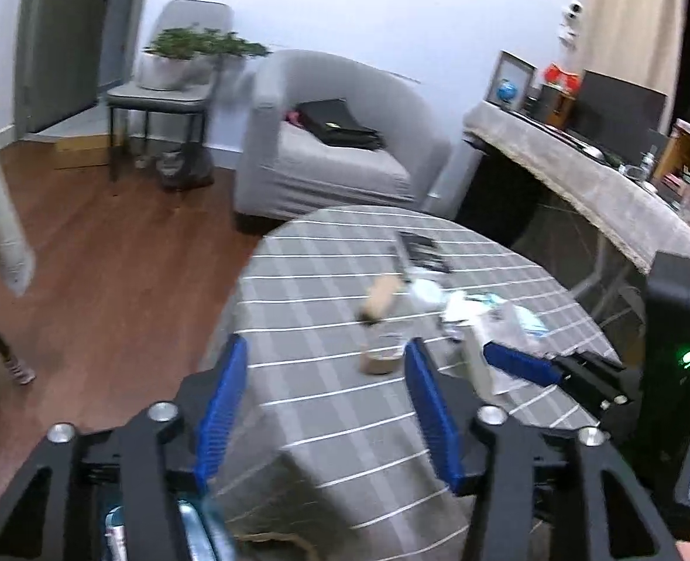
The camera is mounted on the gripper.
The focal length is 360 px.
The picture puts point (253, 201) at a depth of 1.182m.
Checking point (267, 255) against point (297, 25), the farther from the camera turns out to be point (297, 25).
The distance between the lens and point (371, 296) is 0.310m.
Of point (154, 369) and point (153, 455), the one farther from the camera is point (154, 369).
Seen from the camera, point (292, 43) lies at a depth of 1.364m.
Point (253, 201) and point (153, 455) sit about 1.191m from each other.
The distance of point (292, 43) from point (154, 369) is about 1.445m.
